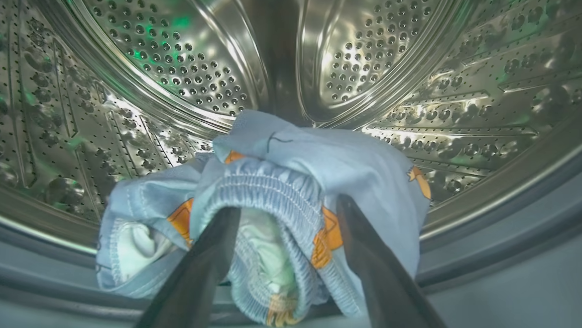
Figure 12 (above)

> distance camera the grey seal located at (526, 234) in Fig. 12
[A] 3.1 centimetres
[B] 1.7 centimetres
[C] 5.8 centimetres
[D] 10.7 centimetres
D
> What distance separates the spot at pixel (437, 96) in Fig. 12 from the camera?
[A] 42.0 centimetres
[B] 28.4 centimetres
B
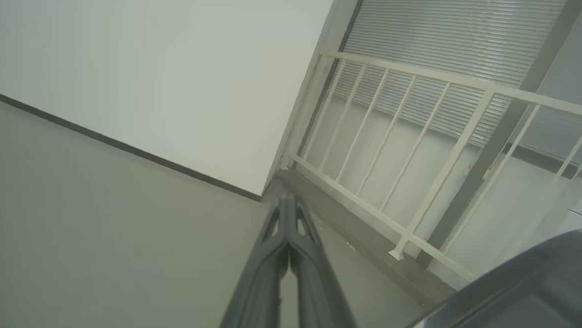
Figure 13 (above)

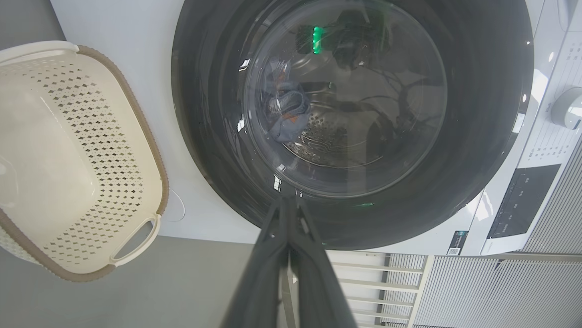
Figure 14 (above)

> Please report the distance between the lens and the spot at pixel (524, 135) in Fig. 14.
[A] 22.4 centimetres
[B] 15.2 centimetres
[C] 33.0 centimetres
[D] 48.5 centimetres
C
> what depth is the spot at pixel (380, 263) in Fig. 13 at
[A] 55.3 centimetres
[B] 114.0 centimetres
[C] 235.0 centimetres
B
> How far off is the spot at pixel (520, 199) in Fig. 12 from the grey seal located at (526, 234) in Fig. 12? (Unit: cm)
1.9 centimetres.
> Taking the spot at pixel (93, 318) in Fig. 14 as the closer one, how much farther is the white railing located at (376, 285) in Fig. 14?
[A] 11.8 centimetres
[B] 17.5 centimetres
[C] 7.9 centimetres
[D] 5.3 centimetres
A
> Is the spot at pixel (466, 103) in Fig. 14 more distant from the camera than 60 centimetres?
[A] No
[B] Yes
A
